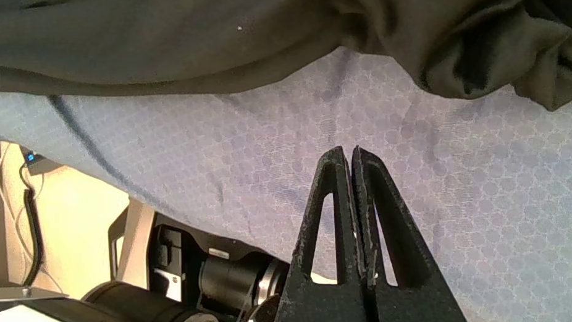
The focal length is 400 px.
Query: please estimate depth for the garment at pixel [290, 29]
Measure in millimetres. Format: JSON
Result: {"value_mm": 168}
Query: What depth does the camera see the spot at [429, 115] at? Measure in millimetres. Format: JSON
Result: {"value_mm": 189}
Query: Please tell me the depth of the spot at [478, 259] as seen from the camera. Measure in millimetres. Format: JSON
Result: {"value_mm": 195}
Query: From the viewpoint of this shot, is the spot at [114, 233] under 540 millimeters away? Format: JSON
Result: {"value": false}
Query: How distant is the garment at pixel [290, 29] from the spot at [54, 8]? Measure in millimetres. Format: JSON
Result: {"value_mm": 159}
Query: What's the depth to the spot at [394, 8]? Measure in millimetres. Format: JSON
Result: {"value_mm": 139}
